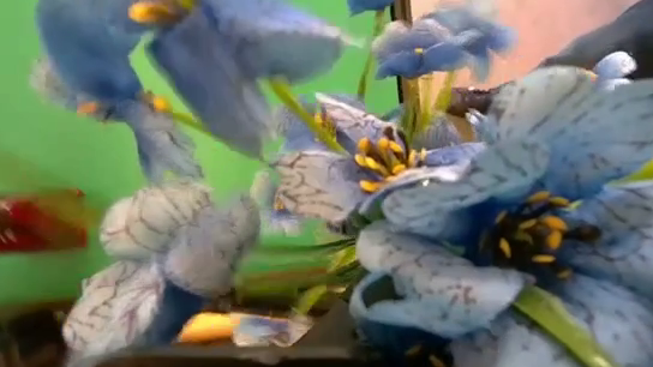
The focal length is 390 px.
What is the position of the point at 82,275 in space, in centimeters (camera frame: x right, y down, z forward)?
(-21.5, 8.1, 35.1)

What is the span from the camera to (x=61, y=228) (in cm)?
31.7

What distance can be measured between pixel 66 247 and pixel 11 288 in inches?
2.30

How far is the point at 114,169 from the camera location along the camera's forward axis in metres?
0.361

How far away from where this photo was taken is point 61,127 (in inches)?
13.90

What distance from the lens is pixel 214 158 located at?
39.3 cm

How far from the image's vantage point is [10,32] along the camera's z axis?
34.8 centimetres

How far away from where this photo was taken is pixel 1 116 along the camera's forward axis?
343 mm

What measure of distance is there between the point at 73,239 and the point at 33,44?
0.172m

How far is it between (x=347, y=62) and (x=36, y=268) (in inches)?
13.84

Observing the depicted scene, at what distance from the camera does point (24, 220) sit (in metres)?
0.281

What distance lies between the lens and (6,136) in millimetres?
342

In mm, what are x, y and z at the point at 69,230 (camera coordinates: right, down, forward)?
(-209, 39, 325)

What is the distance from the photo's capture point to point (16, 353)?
27.9 cm

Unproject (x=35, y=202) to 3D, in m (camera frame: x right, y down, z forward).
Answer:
(-0.213, 0.014, 0.295)
